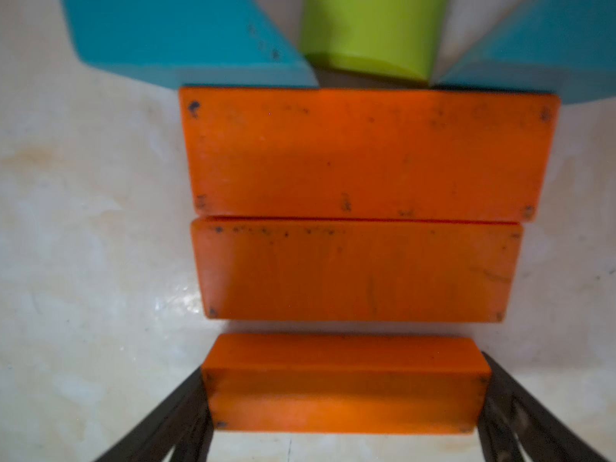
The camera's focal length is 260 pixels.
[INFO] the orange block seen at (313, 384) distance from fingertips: 1.9 cm
